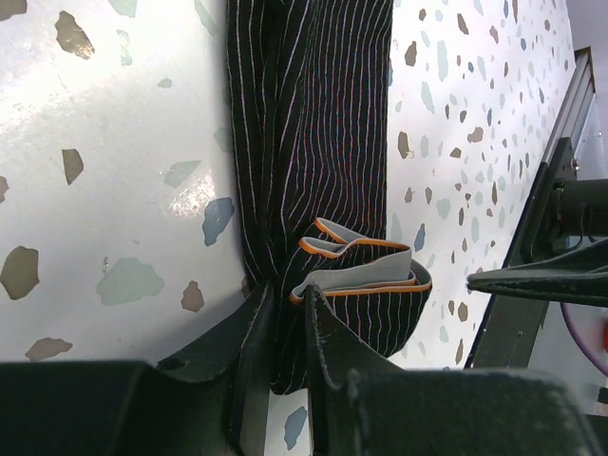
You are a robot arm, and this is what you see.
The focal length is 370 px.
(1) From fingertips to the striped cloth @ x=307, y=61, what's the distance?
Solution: Approximately 92 millimetres.
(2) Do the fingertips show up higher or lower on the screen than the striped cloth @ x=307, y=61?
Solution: Lower.
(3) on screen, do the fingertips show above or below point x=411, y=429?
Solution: Above.
